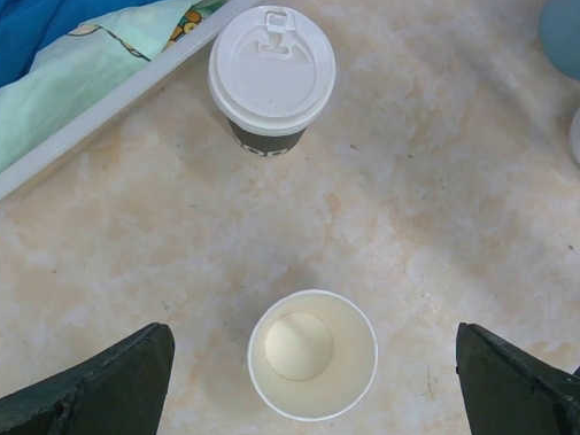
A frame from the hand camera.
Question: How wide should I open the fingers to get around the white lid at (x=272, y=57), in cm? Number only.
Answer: 8.5

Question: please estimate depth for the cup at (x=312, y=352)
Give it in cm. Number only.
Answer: 44.3

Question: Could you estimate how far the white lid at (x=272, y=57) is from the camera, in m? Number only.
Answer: 0.341

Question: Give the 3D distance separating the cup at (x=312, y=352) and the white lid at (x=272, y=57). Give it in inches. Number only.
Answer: 9.6

